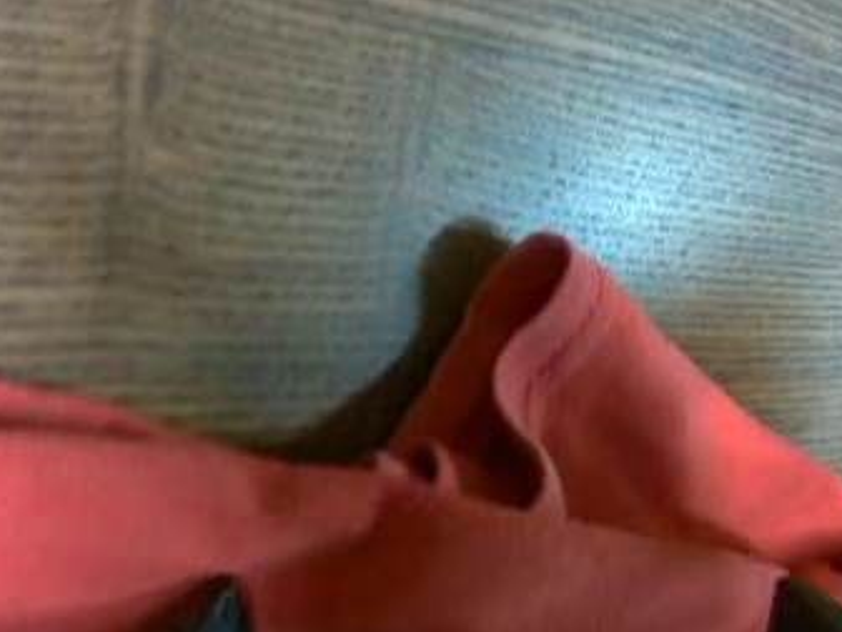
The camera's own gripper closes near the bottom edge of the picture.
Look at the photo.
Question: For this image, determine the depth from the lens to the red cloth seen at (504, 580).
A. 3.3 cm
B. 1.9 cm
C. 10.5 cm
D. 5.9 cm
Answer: C. 10.5 cm

